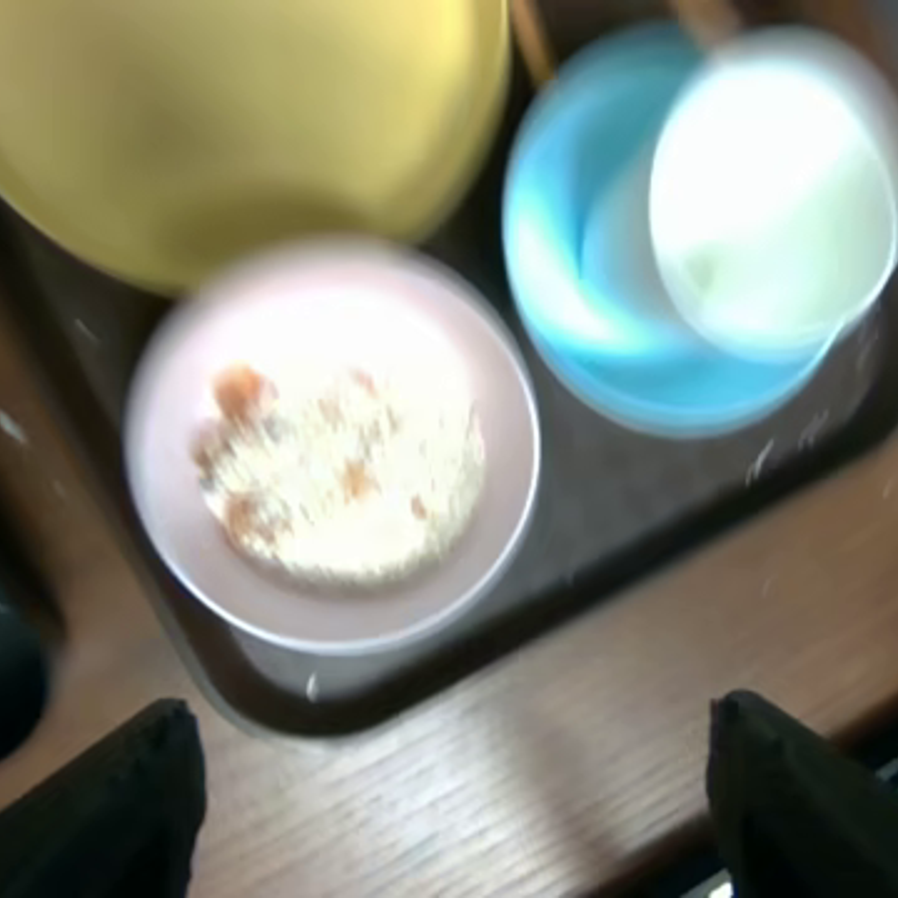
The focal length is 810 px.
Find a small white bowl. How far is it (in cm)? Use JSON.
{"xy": [342, 303], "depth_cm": 26.4}
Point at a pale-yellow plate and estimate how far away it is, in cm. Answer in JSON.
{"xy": [193, 128], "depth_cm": 26.9}
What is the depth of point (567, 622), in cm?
29.8
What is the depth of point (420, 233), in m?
0.28
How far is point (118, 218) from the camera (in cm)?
26.2
